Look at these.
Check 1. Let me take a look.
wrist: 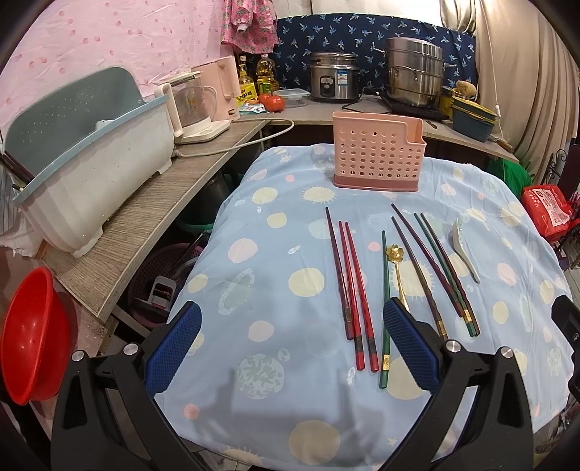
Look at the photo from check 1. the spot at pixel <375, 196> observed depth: 404 millimetres
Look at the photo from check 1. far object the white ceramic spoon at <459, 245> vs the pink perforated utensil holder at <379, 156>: the pink perforated utensil holder
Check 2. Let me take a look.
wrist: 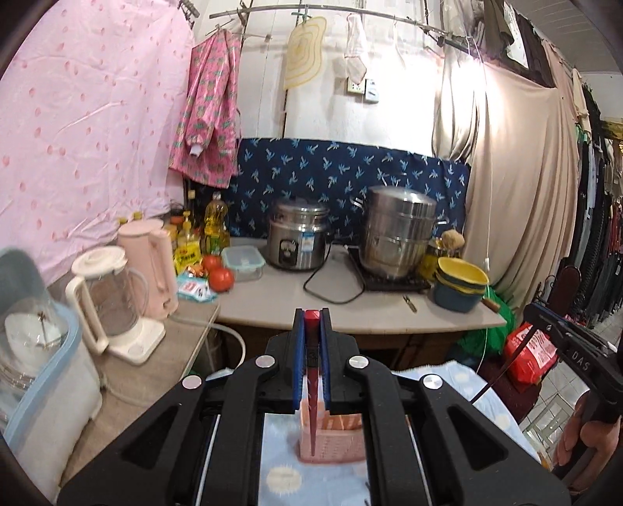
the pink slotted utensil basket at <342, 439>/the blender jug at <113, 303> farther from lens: the blender jug
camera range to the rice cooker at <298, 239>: 880 millimetres
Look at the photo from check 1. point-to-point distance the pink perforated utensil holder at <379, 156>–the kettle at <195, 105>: 524 millimetres
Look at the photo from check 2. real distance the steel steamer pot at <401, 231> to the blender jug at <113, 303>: 855 millimetres
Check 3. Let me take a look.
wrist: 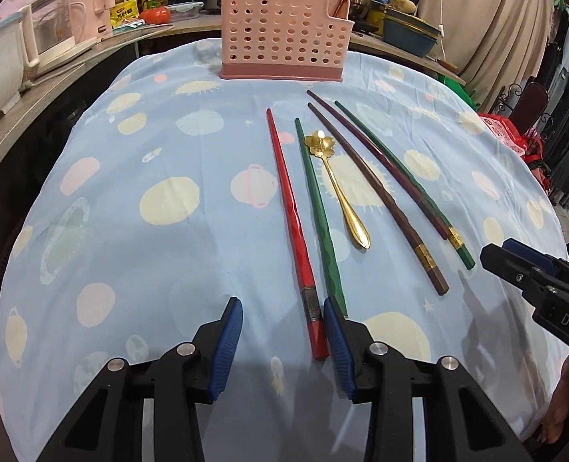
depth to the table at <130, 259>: 131 millimetres
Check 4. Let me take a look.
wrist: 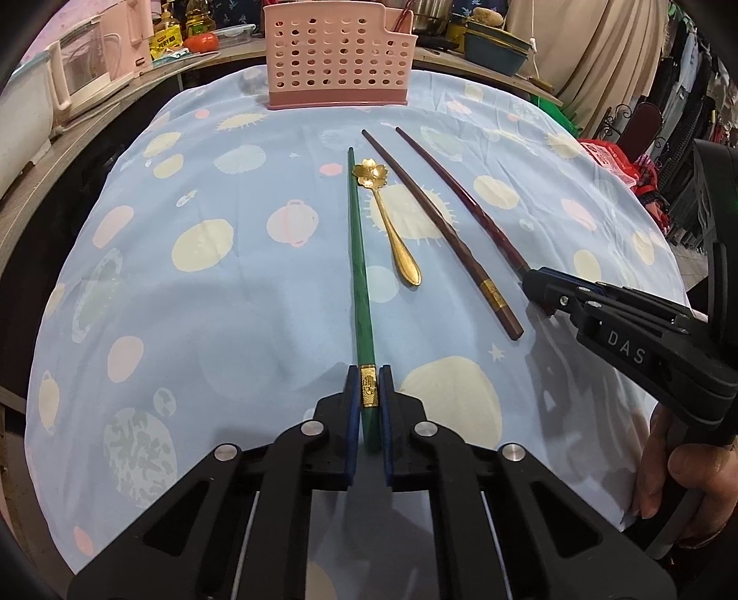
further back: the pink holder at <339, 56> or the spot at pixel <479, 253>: the pink holder at <339, 56>
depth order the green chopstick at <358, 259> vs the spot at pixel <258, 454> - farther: the green chopstick at <358, 259>
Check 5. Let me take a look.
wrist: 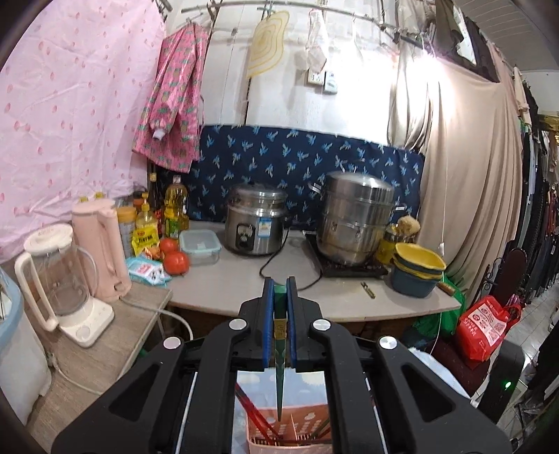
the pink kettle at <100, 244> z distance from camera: 361 millimetres
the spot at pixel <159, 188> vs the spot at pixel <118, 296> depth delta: 593 millimetres
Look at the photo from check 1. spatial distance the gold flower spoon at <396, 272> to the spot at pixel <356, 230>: 98 millimetres
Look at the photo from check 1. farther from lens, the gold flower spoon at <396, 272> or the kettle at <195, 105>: the kettle
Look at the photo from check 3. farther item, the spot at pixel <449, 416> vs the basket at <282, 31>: the basket at <282, 31>
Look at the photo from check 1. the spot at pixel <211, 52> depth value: 809 millimetres
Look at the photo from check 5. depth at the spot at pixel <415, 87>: 809 millimetres
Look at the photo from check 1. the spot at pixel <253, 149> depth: 795 millimetres
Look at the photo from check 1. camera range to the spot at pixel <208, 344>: 230 millimetres
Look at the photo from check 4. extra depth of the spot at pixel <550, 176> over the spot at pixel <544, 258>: 72 millimetres
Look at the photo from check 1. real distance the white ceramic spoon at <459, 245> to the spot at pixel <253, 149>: 739 millimetres
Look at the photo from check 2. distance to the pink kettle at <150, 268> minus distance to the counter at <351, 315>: -245 millimetres
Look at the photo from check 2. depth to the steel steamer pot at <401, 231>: 784 millimetres
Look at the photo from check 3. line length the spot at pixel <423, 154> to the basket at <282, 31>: 240 millimetres
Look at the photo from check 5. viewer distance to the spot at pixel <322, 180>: 1022 millimetres
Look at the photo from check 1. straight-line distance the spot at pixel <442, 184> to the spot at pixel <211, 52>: 1191 millimetres
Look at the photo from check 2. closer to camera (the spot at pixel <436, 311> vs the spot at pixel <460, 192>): the spot at pixel <436, 311>
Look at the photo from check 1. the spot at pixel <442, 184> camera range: 419 millimetres
